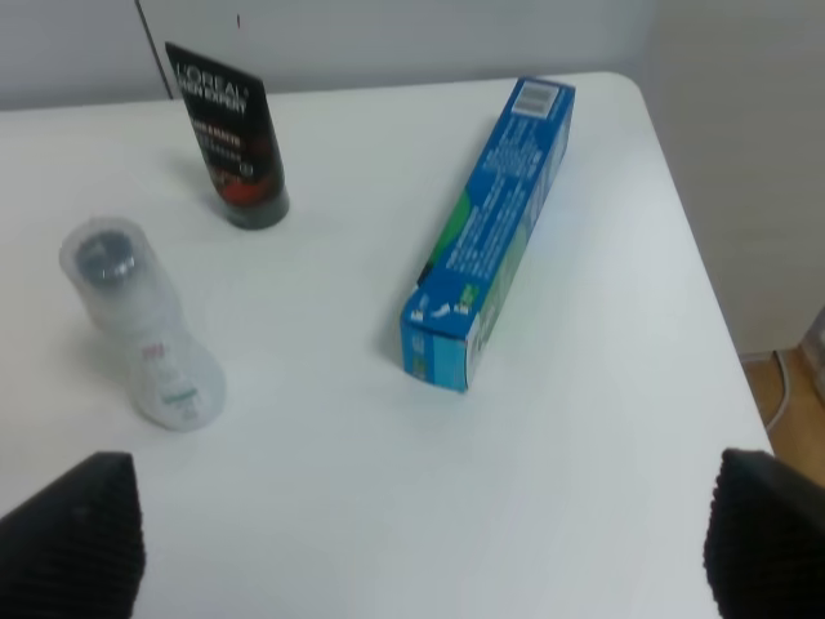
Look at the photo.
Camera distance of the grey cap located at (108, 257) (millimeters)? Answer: 344 millimeters.
